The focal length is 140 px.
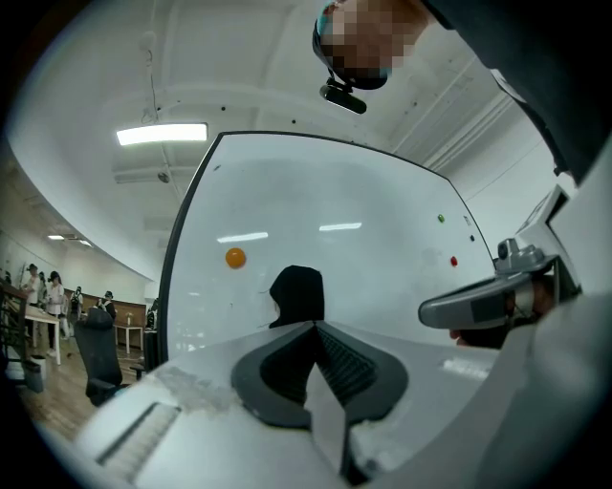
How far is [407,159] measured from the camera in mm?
524

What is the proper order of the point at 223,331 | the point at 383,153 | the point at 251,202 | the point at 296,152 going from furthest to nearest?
1. the point at 383,153
2. the point at 296,152
3. the point at 251,202
4. the point at 223,331

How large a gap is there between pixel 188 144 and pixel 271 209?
2.695 meters

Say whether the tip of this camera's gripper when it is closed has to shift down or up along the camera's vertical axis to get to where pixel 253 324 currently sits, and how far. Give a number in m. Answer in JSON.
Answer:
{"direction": "down", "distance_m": 0.051}

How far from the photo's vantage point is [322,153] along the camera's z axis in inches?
14.71

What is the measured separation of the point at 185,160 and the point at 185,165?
109mm

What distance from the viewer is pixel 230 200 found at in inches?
9.82

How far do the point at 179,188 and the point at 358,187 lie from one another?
3.179 metres

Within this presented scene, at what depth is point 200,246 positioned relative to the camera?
201mm

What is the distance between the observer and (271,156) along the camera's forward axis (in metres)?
0.328

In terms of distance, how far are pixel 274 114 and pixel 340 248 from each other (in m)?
2.329

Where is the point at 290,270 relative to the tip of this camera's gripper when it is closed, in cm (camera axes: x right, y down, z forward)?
(-3.3, -1.8, 9.5)

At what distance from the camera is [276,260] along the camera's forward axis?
0.712ft

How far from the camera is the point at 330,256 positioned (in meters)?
0.236

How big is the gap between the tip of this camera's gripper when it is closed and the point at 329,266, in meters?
0.122

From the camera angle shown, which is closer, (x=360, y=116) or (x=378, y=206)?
(x=378, y=206)

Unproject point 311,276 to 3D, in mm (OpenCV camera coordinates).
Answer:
(5, 44, 207)

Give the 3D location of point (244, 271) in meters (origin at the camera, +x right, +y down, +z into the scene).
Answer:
(-0.093, 0.038, 0.200)

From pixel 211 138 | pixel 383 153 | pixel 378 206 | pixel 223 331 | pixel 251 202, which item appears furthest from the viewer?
pixel 211 138

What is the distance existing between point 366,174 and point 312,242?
11.23 inches

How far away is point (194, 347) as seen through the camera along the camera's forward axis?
0.458 ft

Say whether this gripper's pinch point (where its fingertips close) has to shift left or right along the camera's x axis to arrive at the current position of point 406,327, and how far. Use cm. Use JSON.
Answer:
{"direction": "right", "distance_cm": 16.4}

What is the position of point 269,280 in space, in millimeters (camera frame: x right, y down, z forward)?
(-56, 50, 202)

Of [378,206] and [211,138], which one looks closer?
[378,206]

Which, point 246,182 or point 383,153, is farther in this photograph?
point 383,153

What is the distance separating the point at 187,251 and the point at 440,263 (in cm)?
53.4

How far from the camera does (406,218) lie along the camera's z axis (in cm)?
32.3
